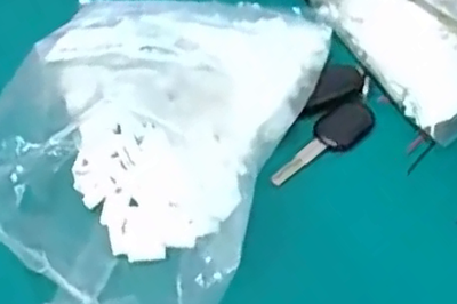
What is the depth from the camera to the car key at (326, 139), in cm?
45.4
